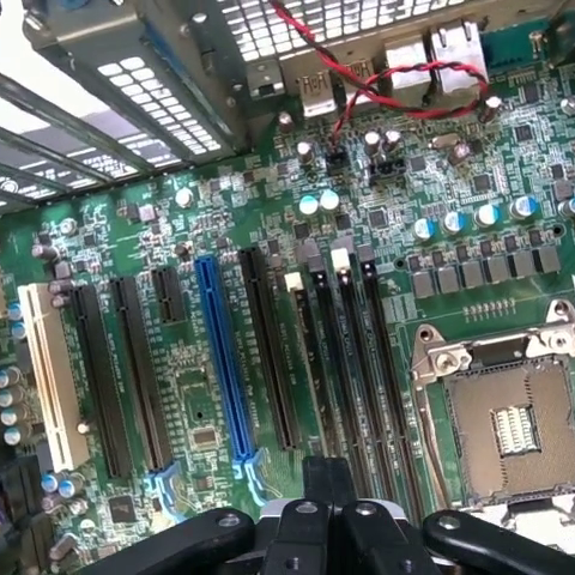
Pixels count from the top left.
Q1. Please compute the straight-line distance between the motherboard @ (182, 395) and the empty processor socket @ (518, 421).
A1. Around 0.149 m, point to point.

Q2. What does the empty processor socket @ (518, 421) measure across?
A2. It measures about 0.048 m.

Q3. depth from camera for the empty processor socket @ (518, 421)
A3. About 0.200 m from the camera.

